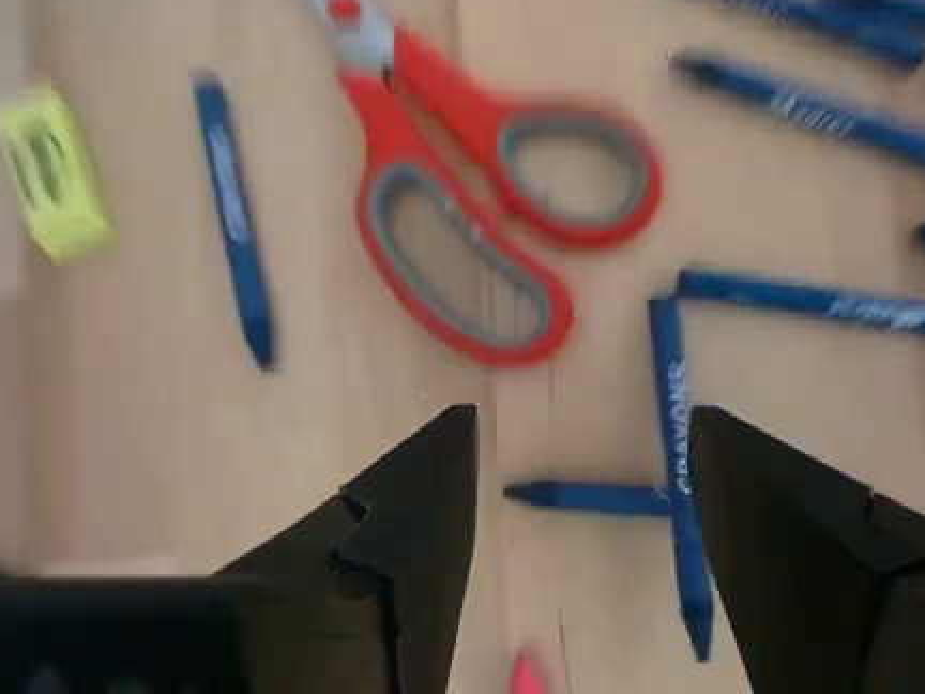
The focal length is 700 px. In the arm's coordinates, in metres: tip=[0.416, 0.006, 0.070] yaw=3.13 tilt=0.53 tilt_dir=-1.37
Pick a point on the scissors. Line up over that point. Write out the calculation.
Scissors: at (395, 129)
Spot straight below the gripper: (599, 430)
Error right in the picture ≈ -0.055 m
Error up in the picture ≈ 0.081 m
Picture right, in the arm's axes = (cos(yaw), sin(yaw)) = (cos(3.13), sin(3.13)) = (-1.000, 0.012)
Picture up, in the arm's axes = (-sin(yaw), cos(yaw)) = (-0.012, -1.000)
Move = error right * picture right + error up * picture up = -0.055 * (-1.000, 0.012) + 0.081 * (-0.012, -1.000) = (0.054, -0.082) m
Goal = tip + move = (0.416, 0.006) + (0.054, -0.082) = (0.470, -0.076) m
Distance to move = sqrt(0.054^2 + (-0.082)^2) = 0.098 m
Lined up before moving (within 0.02 m)? 0.098 >= 0.02, so no
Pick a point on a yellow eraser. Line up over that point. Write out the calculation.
Yellow eraser: at (50, 172)
Spot straight below the gripper: (599, 430)
Error right in the picture ≈ -0.161 m
Error up in the picture ≈ 0.074 m
Picture right, in the arm's axes = (cos(yaw), sin(yaw)) = (cos(3.13), sin(3.13)) = (-1.000, 0.012)
Picture up, in the arm's axes = (-sin(yaw), cos(yaw)) = (-0.012, -1.000)
Move = error right * picture right + error up * picture up = -0.161 * (-1.000, 0.012) + 0.074 * (-0.012, -1.000) = (0.160, -0.076) m
Goal = tip + move = (0.416, 0.006) + (0.160, -0.076) = (0.576, -0.070) m
Distance to move = sqrt(0.160^2 + (-0.076)^2) = 0.177 m
Lined up before moving (within 0.02 m)? 0.177 >= 0.02, so no
